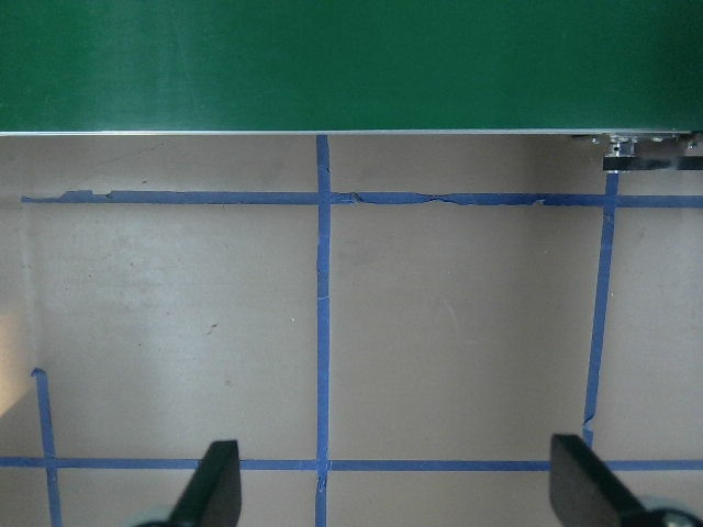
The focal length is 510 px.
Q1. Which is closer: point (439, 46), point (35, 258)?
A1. Point (439, 46)

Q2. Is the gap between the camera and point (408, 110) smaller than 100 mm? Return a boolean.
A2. False

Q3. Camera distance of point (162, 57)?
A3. Approx. 335 mm

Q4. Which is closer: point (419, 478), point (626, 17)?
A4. Point (626, 17)

